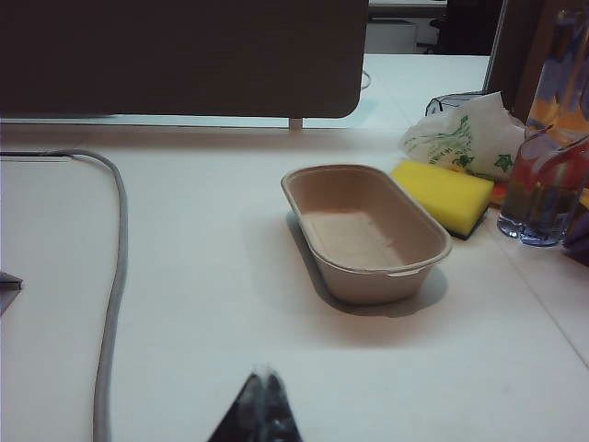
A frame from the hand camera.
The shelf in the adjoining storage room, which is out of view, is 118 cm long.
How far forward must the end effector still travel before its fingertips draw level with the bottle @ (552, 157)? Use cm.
Something like 29.7 cm.
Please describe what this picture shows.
A white tabletop holds an empty container, a sponge, a crumpled bag, a patterned glass and a cable, with a dark panel behind them.
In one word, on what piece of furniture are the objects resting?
Table
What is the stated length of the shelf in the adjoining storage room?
118 cm
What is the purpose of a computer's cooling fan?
It moves air through the computer to keep its components from overheating.
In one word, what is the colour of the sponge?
Yellow
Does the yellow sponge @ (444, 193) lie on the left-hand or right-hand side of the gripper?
From what I can see, right.
